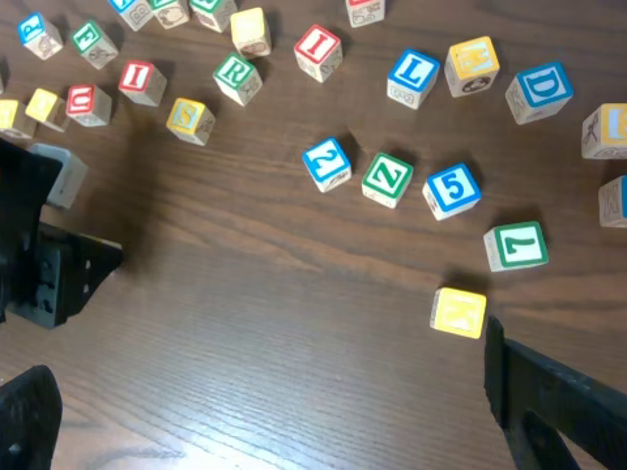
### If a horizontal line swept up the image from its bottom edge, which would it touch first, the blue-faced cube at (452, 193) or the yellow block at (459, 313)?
the yellow block

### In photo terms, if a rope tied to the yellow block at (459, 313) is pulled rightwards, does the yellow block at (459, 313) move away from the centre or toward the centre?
away from the centre

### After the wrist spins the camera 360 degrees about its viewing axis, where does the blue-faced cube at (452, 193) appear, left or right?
right

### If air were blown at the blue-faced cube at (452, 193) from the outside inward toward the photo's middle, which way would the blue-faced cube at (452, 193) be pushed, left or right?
left

